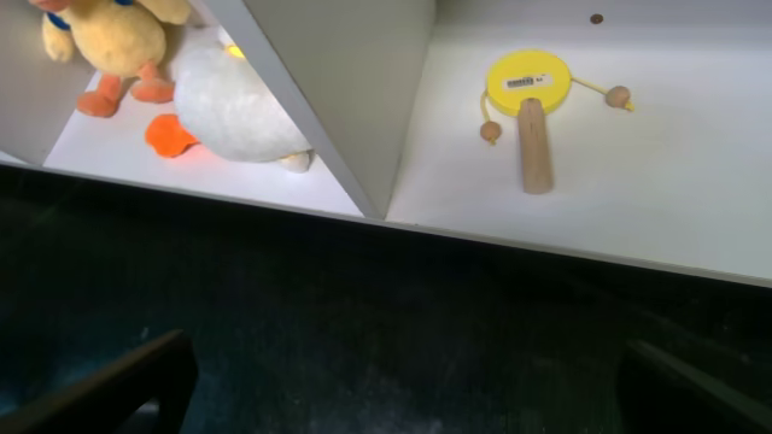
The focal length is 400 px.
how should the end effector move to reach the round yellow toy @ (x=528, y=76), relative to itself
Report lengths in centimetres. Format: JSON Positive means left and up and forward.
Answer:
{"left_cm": -8.9, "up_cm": 3.6, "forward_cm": 19.4}
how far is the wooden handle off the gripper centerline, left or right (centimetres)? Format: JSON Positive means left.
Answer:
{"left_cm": -8.6}
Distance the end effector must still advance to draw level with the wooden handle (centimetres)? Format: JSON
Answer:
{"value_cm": 16.6}
